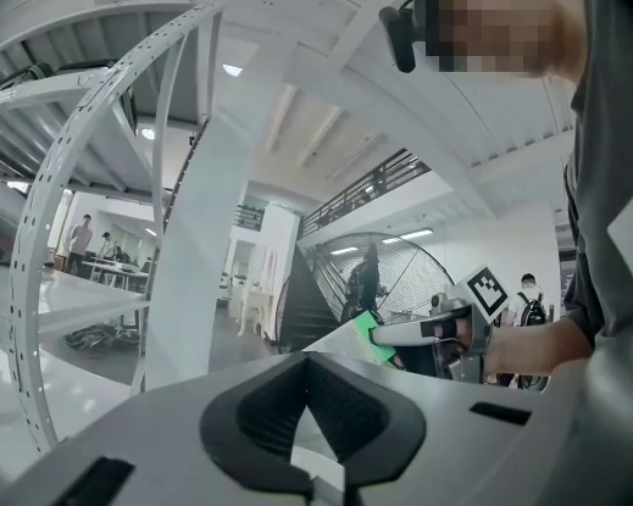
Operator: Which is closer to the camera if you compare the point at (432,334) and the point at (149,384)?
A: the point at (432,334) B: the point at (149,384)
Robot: A
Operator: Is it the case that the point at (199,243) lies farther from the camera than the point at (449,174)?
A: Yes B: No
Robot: B
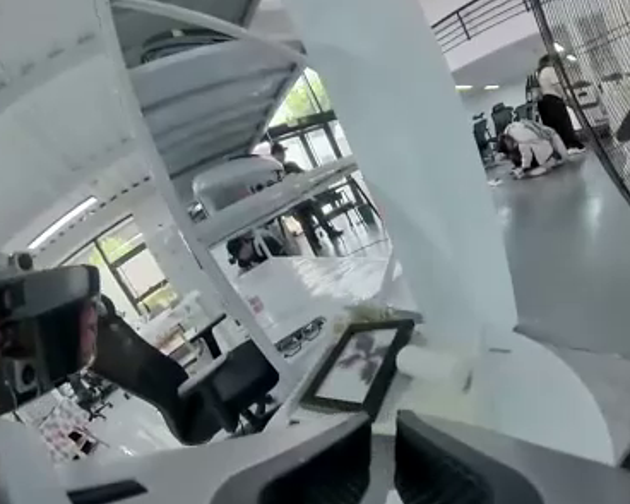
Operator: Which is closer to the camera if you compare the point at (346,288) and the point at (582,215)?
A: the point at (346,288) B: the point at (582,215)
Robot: A
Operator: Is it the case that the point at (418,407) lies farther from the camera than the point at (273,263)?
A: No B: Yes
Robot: A
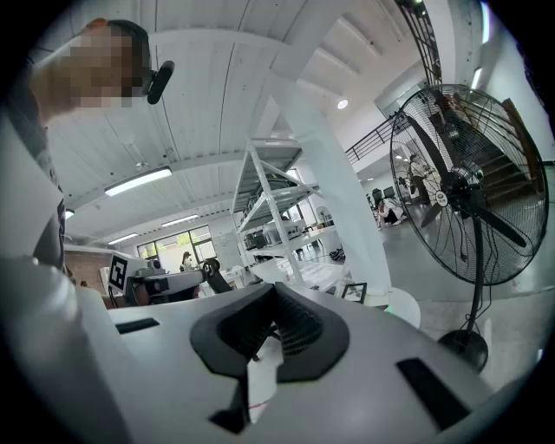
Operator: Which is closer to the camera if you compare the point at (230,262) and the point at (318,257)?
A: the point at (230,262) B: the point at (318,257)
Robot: B
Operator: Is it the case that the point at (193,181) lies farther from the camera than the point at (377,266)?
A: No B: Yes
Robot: B
